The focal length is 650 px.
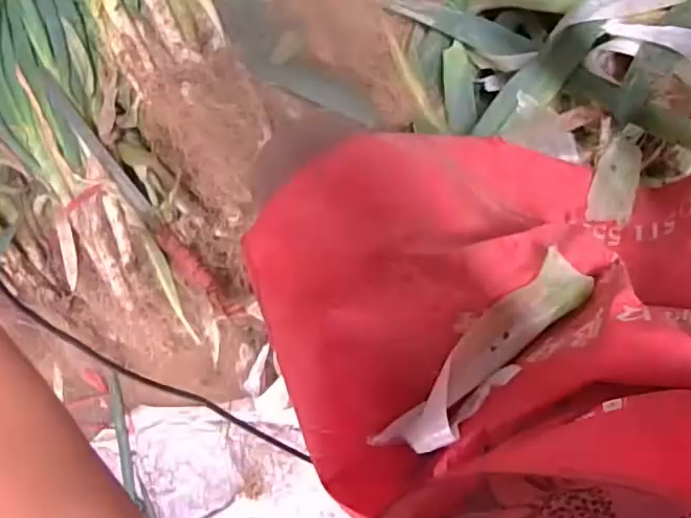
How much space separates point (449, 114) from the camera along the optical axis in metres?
0.745

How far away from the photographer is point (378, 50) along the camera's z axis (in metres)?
0.784

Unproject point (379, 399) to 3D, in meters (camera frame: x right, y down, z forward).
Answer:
(0.021, 0.093, 0.417)

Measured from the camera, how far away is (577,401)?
35.7cm

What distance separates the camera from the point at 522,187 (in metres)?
0.547

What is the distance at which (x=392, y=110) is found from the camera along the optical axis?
763 millimetres

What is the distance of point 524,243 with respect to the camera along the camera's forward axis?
0.422 meters

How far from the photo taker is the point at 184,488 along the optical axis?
1119mm

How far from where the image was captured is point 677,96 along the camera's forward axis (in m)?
0.592

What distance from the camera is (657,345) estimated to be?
31.5cm
